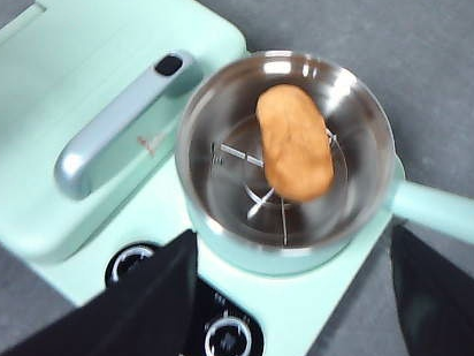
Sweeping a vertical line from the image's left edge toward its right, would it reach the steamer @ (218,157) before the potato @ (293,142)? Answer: yes
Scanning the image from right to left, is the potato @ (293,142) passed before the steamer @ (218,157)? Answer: yes
